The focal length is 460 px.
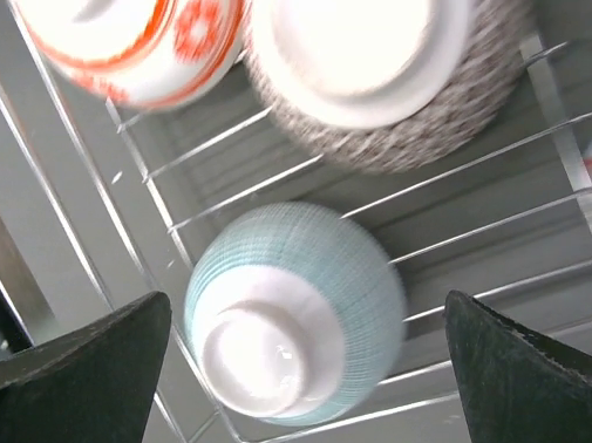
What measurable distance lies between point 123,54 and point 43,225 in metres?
0.170

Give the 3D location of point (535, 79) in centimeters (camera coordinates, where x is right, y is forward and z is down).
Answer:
(10.9, 20.5, -6.5)

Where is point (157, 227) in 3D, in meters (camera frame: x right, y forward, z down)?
(-0.084, 0.285, 0.004)

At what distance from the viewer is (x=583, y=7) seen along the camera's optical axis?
19.4 centimetres

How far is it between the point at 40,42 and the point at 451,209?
0.202 metres

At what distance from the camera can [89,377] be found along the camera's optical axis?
100mm

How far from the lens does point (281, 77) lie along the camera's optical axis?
6.36 inches

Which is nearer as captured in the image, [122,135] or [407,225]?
[407,225]

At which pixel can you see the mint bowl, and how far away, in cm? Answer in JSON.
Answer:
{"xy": [294, 313], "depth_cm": 18.2}

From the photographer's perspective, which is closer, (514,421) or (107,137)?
(514,421)

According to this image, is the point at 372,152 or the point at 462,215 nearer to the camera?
the point at 372,152

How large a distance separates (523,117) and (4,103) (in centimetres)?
30.4

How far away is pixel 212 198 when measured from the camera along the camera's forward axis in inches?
10.59

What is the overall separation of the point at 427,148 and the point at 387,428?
0.179 metres

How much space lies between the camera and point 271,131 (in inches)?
9.81

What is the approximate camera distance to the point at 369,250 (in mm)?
208

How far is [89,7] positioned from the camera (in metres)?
0.180

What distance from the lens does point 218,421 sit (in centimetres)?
30.4
